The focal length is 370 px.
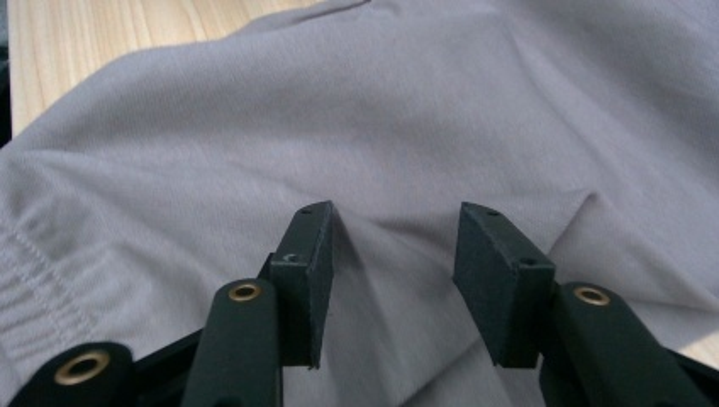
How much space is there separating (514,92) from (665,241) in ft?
0.208

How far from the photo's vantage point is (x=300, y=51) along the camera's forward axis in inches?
5.07

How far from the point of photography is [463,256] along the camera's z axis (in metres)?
0.090

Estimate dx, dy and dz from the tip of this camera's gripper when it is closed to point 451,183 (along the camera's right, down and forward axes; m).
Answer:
(0.020, -0.012, 0.000)

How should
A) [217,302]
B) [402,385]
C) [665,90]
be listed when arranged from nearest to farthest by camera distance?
1. [217,302]
2. [402,385]
3. [665,90]

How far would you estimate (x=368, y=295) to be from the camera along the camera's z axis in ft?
0.317

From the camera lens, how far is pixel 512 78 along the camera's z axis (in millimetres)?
130

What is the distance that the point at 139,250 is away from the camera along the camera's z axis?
100mm

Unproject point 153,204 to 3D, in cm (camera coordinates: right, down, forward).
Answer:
(-6.0, 0.0, 10.8)

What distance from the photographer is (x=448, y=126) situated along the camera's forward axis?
0.394 ft

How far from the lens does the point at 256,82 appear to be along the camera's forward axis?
0.125m

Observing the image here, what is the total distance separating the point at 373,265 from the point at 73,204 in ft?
0.297

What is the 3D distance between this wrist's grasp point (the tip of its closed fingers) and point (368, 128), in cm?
3.5

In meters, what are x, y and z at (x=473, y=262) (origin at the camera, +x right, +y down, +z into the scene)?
(0.026, 0.013, 0.084)

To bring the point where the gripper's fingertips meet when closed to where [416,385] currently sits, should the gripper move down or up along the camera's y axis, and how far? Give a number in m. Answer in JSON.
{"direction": "down", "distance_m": 0.037}

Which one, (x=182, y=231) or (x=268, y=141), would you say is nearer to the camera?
(x=182, y=231)

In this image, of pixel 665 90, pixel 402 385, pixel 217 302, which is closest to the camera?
pixel 217 302

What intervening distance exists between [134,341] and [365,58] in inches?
4.37

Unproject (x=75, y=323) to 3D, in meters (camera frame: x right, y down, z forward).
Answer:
(-0.072, 0.030, 0.093)

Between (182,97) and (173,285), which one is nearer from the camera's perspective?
(173,285)

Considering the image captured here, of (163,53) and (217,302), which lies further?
(163,53)

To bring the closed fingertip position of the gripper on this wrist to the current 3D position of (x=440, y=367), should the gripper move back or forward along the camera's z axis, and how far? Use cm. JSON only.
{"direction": "back", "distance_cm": 2.3}

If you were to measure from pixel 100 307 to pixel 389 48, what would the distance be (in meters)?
0.122

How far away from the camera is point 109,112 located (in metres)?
0.122

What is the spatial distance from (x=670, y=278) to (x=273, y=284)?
0.321ft

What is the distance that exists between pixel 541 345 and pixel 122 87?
0.142 meters

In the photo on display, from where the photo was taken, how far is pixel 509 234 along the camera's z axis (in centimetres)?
7.7
